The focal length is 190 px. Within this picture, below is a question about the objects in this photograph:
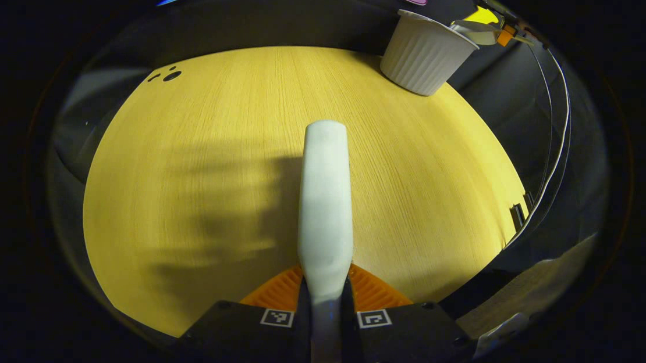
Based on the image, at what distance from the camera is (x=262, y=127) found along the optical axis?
20.5cm

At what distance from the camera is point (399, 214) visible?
0.616ft

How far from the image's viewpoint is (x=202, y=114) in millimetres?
198

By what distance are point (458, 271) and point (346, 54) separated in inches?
20.80

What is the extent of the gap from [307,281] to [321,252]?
0.95 inches

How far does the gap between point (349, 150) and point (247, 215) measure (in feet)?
0.452

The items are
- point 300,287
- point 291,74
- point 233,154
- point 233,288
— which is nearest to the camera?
point 300,287

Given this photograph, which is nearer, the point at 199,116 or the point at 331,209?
the point at 331,209

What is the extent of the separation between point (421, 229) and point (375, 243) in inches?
2.43

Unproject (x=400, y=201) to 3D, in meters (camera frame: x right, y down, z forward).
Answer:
(0.087, 0.025, 0.195)

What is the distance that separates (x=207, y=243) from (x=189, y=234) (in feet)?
0.074

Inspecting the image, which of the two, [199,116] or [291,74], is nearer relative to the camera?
[199,116]

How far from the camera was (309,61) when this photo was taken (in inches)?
11.75

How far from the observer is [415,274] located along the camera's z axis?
0.159 m

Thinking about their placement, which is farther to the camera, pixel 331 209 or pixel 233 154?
pixel 233 154

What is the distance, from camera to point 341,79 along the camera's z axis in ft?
0.930

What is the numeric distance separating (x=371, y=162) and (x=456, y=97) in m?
0.454

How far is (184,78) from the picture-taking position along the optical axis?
224 millimetres

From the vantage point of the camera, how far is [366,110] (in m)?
0.255

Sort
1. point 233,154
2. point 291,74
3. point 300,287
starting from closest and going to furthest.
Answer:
1. point 300,287
2. point 233,154
3. point 291,74

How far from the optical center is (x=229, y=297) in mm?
121

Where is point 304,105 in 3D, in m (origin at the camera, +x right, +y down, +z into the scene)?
(-0.025, -0.119, 0.235)

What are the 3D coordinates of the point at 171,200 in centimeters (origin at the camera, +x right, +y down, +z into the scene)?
(-15.8, 2.3, 14.7)
